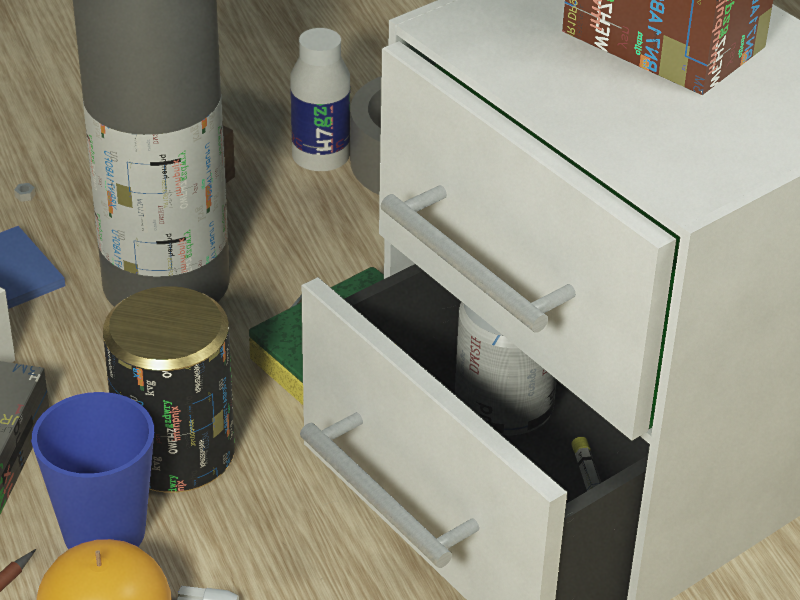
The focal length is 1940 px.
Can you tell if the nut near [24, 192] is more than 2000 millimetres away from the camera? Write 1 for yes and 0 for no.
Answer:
0
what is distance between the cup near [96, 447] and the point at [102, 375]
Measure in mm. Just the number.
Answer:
121
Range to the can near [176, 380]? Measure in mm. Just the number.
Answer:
1127
